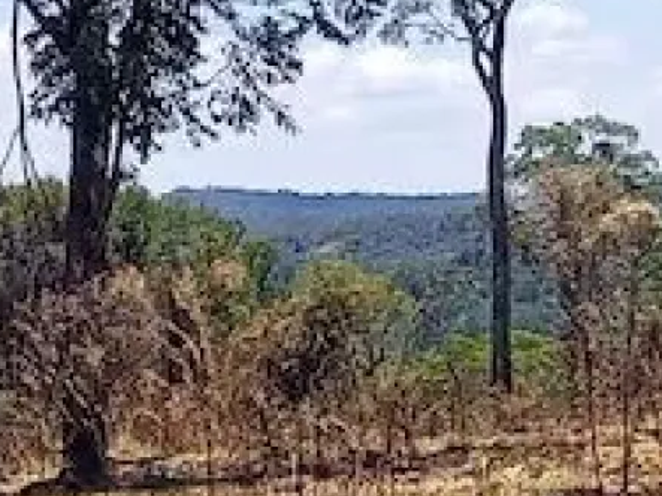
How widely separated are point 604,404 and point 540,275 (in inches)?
114

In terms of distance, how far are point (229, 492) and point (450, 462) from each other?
188 cm

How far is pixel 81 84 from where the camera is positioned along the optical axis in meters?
15.4

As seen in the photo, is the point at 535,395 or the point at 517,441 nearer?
the point at 517,441

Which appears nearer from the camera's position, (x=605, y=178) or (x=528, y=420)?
(x=605, y=178)

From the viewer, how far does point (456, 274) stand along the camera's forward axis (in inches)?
1880

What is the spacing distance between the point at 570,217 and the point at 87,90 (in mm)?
4750

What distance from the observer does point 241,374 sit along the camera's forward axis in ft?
39.0

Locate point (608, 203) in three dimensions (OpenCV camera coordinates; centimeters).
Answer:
(167, -26, 1246)

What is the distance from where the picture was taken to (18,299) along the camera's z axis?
68.7 feet

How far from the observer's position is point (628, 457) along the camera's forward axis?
11.0 m

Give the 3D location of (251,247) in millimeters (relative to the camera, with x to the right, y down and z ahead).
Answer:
(-2041, -20, 52811)

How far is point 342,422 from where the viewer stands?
509 inches

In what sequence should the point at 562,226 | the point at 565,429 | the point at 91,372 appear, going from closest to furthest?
the point at 562,226 < the point at 91,372 < the point at 565,429

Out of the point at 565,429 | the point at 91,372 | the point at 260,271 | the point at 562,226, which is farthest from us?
the point at 260,271

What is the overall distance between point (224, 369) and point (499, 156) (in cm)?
1838

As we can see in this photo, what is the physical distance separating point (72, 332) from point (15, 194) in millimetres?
13345

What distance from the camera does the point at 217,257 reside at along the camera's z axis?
36.6m

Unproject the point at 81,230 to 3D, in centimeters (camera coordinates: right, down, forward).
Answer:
(-192, -13, 1568)

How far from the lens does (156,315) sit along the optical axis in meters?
14.5

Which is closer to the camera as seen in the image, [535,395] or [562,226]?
[562,226]

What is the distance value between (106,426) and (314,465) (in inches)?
83.7

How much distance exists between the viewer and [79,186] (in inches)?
616
